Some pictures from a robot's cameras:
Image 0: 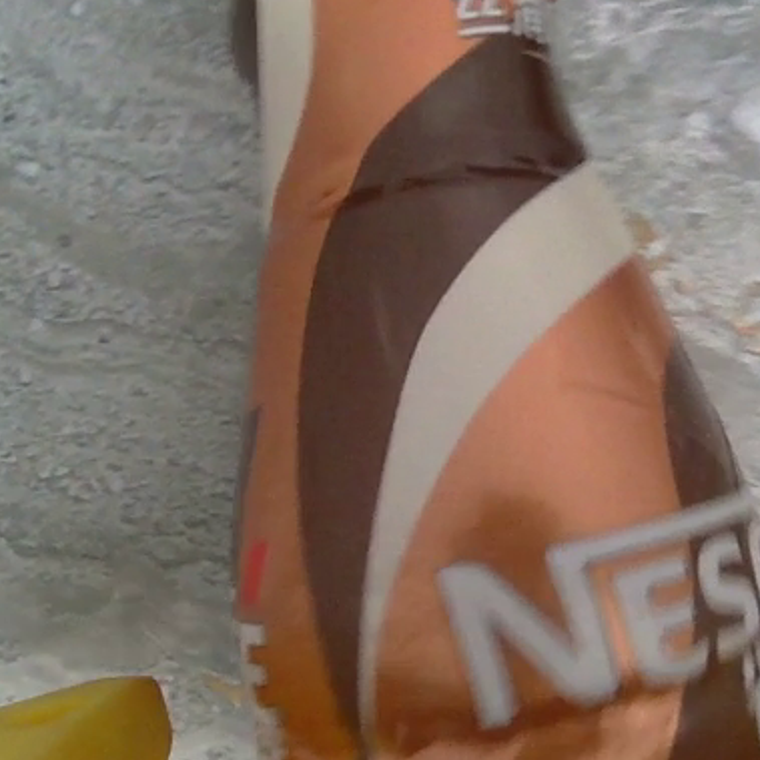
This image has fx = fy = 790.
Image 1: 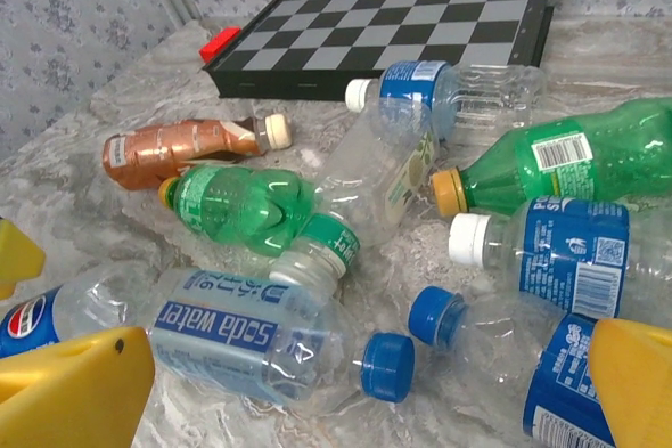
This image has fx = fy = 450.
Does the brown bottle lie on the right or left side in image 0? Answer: right
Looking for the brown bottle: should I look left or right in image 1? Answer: left
